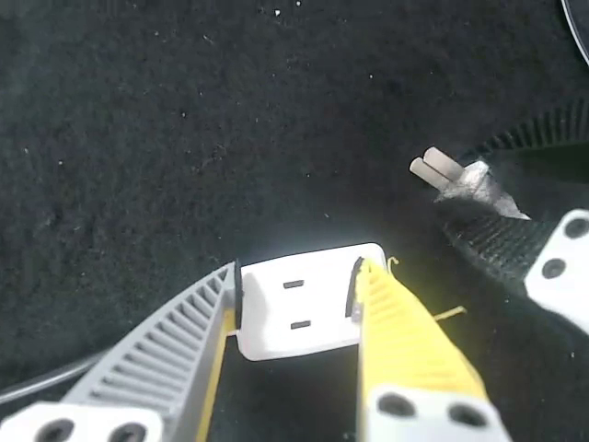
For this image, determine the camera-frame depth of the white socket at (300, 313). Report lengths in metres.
About 0.123 m
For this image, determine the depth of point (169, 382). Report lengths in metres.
About 0.081 m
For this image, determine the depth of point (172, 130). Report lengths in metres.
About 0.145 m
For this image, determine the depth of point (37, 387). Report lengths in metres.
About 0.123 m
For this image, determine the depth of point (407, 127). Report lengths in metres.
About 0.157 m
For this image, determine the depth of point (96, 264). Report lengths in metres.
About 0.133 m
